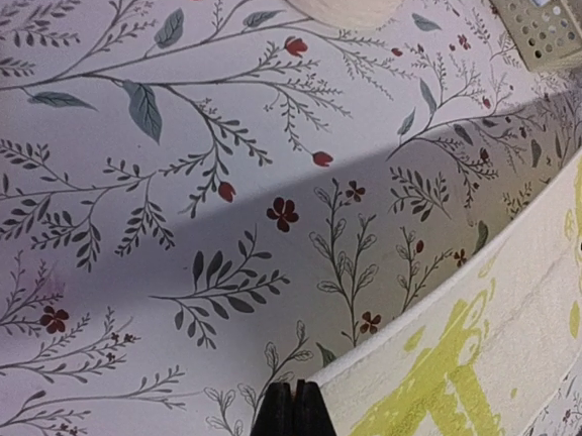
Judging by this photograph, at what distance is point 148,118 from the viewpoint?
0.161m

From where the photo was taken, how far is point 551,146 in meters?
0.285

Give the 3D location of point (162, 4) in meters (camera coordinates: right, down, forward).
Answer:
(-0.077, -0.128, 0.170)

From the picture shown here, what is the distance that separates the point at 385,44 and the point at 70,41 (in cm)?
20.6

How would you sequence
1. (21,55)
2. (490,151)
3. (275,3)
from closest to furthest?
(21,55)
(275,3)
(490,151)

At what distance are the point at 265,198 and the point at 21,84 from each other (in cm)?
15.2

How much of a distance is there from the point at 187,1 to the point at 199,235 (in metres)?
0.143

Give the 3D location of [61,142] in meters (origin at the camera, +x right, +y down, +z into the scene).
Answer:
(-0.115, -0.038, 0.144)

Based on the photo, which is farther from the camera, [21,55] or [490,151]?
[490,151]

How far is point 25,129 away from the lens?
0.137 meters

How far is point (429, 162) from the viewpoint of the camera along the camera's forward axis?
0.711 ft

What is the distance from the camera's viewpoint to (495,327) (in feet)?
0.790

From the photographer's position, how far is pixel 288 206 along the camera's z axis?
0.179 m

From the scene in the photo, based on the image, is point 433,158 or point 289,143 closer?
point 289,143

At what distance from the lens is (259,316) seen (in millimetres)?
167

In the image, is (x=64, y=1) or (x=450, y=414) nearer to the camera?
(x=64, y=1)

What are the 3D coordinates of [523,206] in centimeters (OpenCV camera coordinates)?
(20.2, -1.1, 25.2)

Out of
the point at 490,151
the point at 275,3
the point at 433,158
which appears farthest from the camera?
the point at 490,151

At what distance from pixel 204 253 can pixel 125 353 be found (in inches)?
2.48

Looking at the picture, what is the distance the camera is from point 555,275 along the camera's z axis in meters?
0.282

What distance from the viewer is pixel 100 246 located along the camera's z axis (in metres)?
0.146

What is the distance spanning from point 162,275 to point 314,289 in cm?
7.8

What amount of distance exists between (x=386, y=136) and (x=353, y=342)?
12.6 cm
